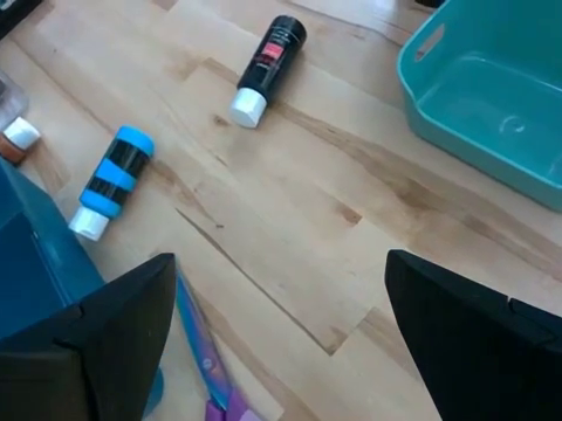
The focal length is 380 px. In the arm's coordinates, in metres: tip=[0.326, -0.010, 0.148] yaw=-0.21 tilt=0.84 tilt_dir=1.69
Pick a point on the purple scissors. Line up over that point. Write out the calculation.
Purple scissors: at (212, 368)
Where the gripper would land: (353, 330)
Error right in the picture ≈ -0.091 m
Error up in the picture ≈ -0.023 m
Picture right, in the arm's axes = (cos(yaw), sin(yaw)) = (cos(-0.21), sin(-0.21)) = (0.978, -0.208)
Picture up, in the arm's axes = (-sin(yaw), cos(yaw)) = (0.208, 0.978)
Move = error right × picture right + error up × picture up = -0.091 × (0.978, -0.208) + (-0.023) × (0.208, 0.978) = (-0.094, -0.004) m
Goal = tip + move = (0.326, -0.010) + (-0.094, -0.004) = (0.232, -0.014) m
Distance to move = √((-0.094)² + (-0.004)²) = 0.094 m
Lined up already (within 0.02 m)? 0.094 ≥ 0.02, so no
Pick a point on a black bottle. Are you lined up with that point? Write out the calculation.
Black bottle: at (285, 36)
Where the gripper would land: (353, 330)
Error right in the picture ≈ -0.028 m
Error up in the picture ≈ 0.235 m
Picture right, in the arm's axes = (cos(yaw), sin(yaw)) = (cos(-0.21), sin(-0.21)) = (0.978, -0.208)
Picture up, in the arm's axes = (-sin(yaw), cos(yaw)) = (0.208, 0.978)
Move = error right × picture right + error up × picture up = -0.028 × (0.978, -0.208) + 0.235 × (0.208, 0.978) = (0.021, 0.236) m
Goal = tip + move = (0.326, -0.010) + (0.021, 0.236) = (0.347, 0.226) m
Distance to move = √(0.021² + 0.236²) = 0.237 m
Lined up (within 0.02 m)? 0.237 ≥ 0.02, so no
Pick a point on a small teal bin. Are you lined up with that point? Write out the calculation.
Small teal bin: at (516, 87)
Where the gripper would land: (353, 330)
Error right in the picture ≈ 0.134 m
Error up in the picture ≈ 0.163 m
Picture right, in the arm's axes = (cos(yaw), sin(yaw)) = (cos(-0.21), sin(-0.21)) = (0.978, -0.208)
Picture up, in the arm's axes = (-sin(yaw), cos(yaw)) = (0.208, 0.978)
Move = error right × picture right + error up × picture up = 0.134 × (0.978, -0.208) + 0.163 × (0.208, 0.978) = (0.165, 0.132) m
Goal = tip + move = (0.326, -0.010) + (0.165, 0.132) = (0.491, 0.122) m
Distance to move = √(0.165² + 0.132²) = 0.211 m
Lined up (within 0.02 m)? 0.211 ≥ 0.02, so no
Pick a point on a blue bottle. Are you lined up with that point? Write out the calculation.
Blue bottle: at (129, 153)
Where the gripper would land: (353, 330)
Error right in the picture ≈ -0.166 m
Error up in the picture ≈ 0.146 m
Picture right, in the arm's axes = (cos(yaw), sin(yaw)) = (cos(-0.21), sin(-0.21)) = (0.978, -0.208)
Picture up, in the arm's axes = (-sin(yaw), cos(yaw)) = (0.208, 0.978)
Move = error right × picture right + error up × picture up = -0.166 × (0.978, -0.208) + 0.146 × (0.208, 0.978) = (-0.132, 0.177) m
Goal = tip + move = (0.326, -0.010) + (-0.132, 0.177) = (0.194, 0.167) m
Distance to move = √((-0.132)² + 0.177²) = 0.221 m
Lined up (within 0.02 m)? 0.221 ≥ 0.02, so no
